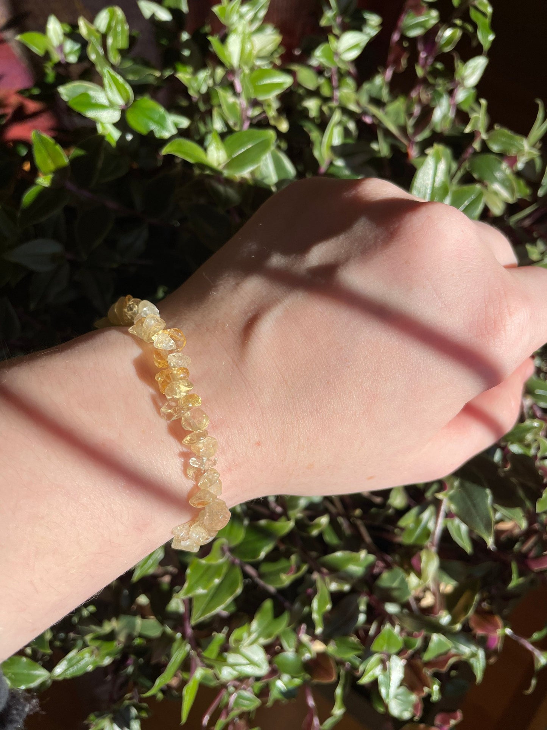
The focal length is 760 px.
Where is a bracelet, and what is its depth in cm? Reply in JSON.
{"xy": [181, 411], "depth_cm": 18.3}
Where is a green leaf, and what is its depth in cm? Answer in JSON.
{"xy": [473, 507], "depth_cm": 22.3}
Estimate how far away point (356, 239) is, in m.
0.199
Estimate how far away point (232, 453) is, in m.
0.192
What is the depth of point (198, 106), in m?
0.242
